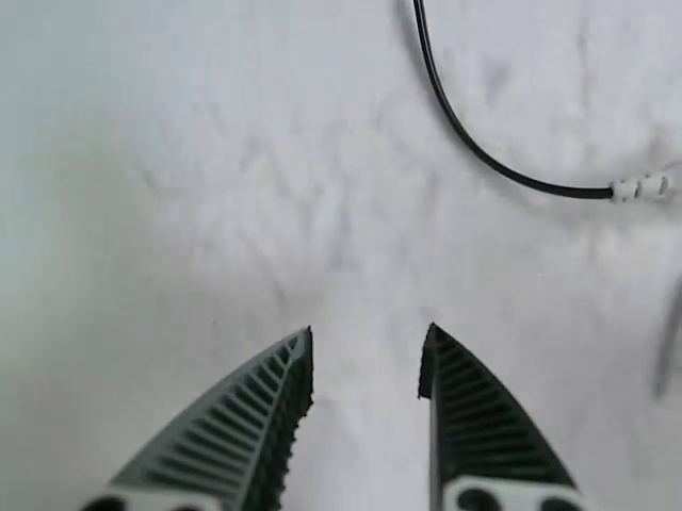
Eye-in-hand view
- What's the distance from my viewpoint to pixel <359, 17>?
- About 174 mm
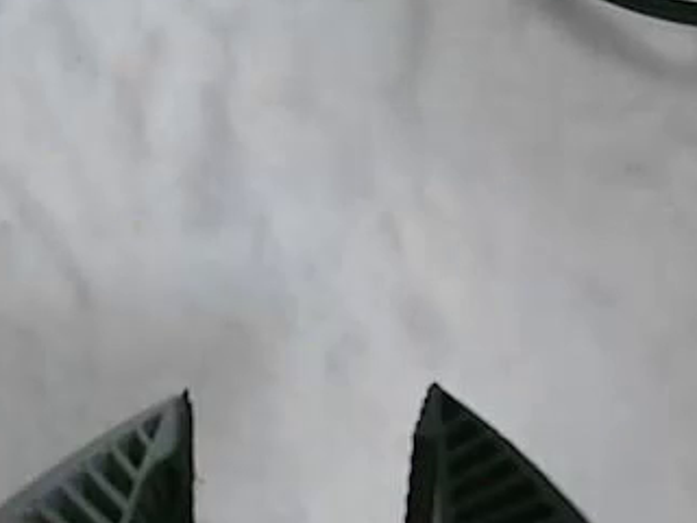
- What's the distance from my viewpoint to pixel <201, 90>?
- About 150 mm
